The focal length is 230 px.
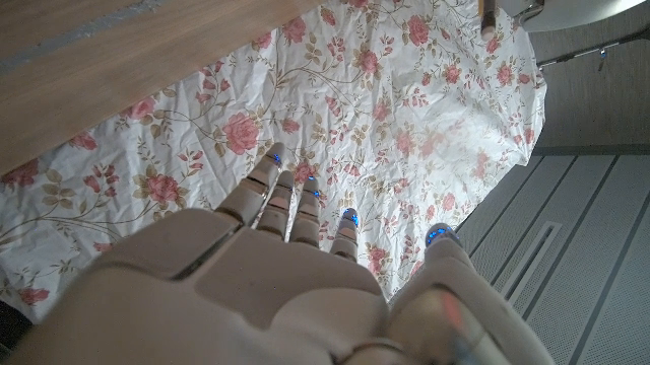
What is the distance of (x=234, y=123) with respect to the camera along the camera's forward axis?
0.515 m

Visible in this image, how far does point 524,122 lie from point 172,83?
125.7 cm

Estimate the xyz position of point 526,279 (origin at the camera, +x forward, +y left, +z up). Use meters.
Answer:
(1.359, -1.179, -0.491)

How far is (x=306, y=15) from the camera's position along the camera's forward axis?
21.96 inches

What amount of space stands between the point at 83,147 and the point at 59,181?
0.225 feet

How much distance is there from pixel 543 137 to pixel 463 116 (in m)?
1.782

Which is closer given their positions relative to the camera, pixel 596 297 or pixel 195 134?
pixel 195 134

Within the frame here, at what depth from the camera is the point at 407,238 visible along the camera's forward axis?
764 millimetres

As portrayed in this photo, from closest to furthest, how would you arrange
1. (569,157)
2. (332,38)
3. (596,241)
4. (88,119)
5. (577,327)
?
(88,119)
(332,38)
(577,327)
(596,241)
(569,157)

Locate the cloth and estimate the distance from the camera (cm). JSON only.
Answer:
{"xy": [386, 91], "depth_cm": 65.6}

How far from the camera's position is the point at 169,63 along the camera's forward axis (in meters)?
0.369

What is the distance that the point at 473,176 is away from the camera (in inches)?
35.21

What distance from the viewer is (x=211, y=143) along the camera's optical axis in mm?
501

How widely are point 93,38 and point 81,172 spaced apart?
308 mm

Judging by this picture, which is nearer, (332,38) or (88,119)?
(88,119)

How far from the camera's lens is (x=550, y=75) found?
1.637 m

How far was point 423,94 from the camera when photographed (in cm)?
69.6

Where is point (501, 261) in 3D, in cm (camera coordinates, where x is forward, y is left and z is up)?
(151.4, -114.5, -43.4)
